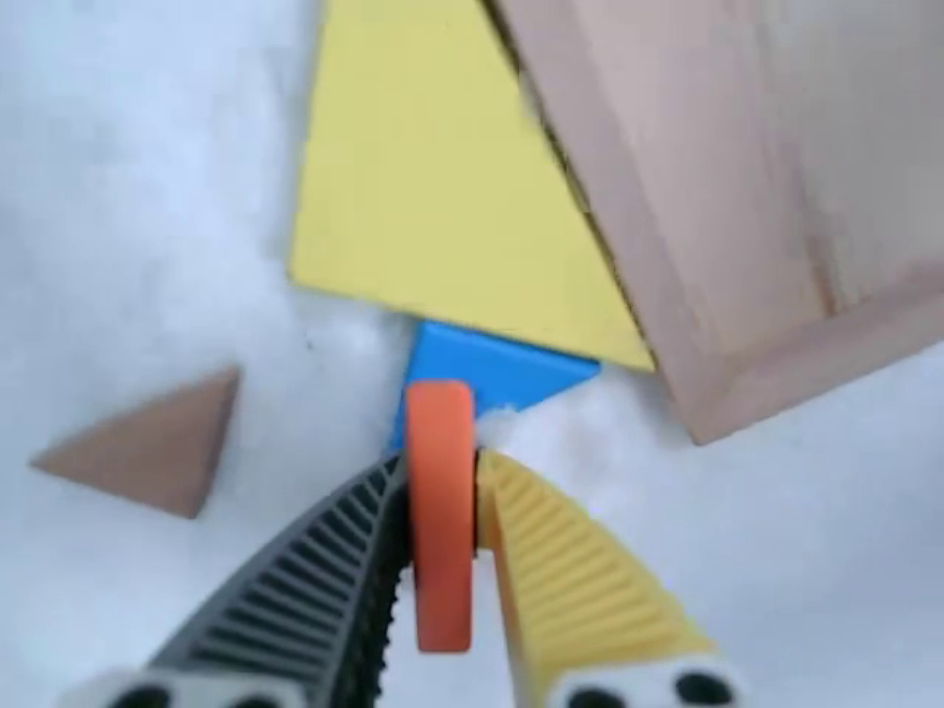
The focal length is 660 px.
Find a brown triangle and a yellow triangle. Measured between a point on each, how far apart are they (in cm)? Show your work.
Brown triangle: at (149, 444), depth ~ 13.0 cm
Yellow triangle: at (429, 193), depth ~ 11.0 cm
Offset across the image ~ 7.1 cm
Depth offset = 13.0 - 11.0 = 2.0 cm
Total distance = sqrt(offset across the image**2 + depth offset**2) = sqrt(7.1**2 + 2.0**2) = 7.4 cm
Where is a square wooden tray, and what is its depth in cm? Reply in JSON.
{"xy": [649, 282], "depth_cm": 11.7}
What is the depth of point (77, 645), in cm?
16.0
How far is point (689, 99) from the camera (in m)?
0.112
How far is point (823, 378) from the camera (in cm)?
12.4
